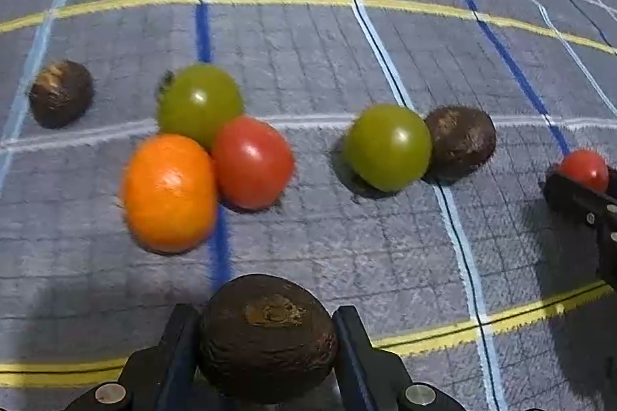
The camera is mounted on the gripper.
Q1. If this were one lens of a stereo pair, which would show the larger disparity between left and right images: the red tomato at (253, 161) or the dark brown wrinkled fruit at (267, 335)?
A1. the dark brown wrinkled fruit

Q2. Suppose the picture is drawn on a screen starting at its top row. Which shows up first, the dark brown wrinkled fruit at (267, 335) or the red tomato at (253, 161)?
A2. the red tomato

